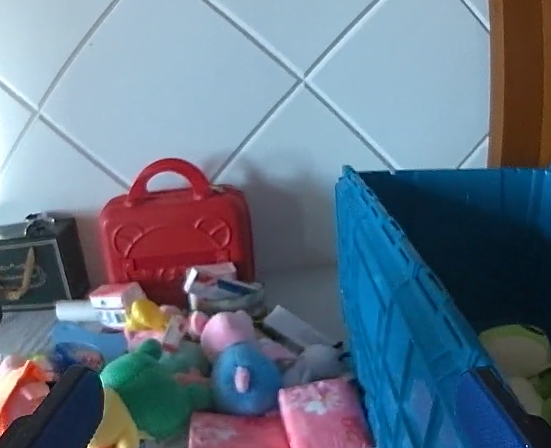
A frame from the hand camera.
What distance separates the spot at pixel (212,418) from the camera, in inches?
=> 19.1
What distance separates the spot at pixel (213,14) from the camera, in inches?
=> 32.6
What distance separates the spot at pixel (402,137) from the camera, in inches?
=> 37.5
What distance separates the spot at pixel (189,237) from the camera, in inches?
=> 31.3
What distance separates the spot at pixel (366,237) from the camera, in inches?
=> 17.7
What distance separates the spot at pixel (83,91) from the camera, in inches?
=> 33.5
